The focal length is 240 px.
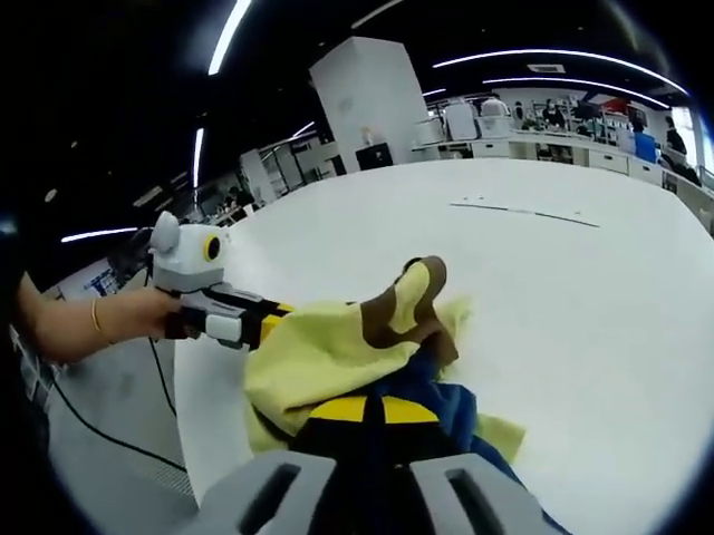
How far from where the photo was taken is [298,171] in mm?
5635

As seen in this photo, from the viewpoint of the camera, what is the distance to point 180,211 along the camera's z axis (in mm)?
4168

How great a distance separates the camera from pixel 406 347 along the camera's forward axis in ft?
0.413

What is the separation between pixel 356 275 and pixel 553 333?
241mm

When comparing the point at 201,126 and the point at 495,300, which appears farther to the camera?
the point at 201,126

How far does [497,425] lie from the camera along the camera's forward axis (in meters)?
0.110

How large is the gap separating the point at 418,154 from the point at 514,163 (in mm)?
2209

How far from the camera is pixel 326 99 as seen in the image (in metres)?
2.422

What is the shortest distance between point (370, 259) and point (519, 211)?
0.275 m

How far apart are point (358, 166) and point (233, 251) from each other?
2574mm

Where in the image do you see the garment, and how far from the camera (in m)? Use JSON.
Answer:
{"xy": [335, 351], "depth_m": 0.116}

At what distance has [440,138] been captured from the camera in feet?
6.875

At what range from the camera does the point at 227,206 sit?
14.754 feet

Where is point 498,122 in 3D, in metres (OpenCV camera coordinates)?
(1.175, -1.497, 1.513)

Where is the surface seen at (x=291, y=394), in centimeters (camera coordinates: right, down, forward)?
(-3.7, 5.1, 9.9)

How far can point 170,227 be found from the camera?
161mm

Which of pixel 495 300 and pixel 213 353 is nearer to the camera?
pixel 495 300

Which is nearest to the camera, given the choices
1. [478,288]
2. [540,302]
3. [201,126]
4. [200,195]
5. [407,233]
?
[540,302]
